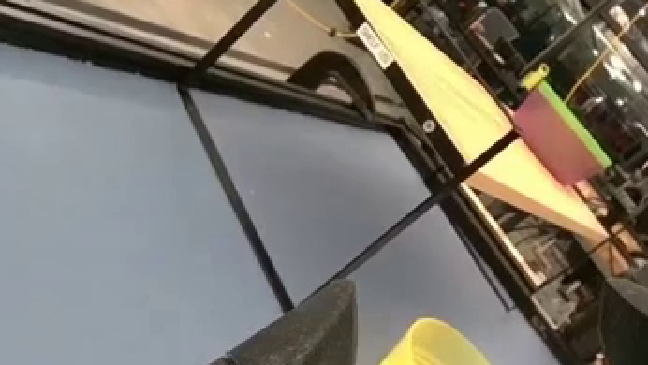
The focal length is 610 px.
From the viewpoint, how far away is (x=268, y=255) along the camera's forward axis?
1.454 ft

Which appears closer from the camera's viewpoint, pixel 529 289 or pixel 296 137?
pixel 296 137

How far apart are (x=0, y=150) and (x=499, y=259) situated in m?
0.622

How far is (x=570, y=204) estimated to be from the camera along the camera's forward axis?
0.597 m

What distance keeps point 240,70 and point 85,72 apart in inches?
6.01

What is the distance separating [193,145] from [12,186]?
0.161 metres

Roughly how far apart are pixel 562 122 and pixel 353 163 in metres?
0.234

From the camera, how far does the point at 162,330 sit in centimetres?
32.5

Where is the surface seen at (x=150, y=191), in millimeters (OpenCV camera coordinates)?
(-105, 6, 398)

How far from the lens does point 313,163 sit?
0.604m

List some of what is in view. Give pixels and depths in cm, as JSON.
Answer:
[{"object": "small green bowl", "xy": [564, 135], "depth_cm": 61.8}]

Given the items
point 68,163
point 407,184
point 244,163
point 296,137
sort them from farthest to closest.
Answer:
point 407,184 > point 296,137 > point 244,163 > point 68,163

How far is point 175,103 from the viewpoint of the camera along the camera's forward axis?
49.2cm

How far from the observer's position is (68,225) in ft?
1.085

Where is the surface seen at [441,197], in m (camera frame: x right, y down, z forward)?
(0.070, 0.009, 0.355)

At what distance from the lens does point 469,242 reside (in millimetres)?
807

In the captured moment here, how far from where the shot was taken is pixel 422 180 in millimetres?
826

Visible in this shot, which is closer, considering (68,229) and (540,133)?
(68,229)
